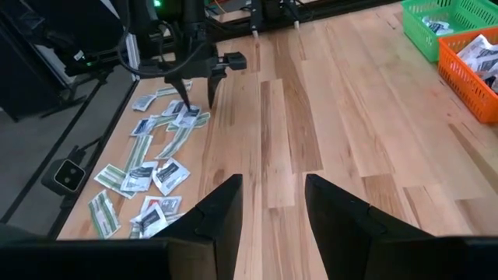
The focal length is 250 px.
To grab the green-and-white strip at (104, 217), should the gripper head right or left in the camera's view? left
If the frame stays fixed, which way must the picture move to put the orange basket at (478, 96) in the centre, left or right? left
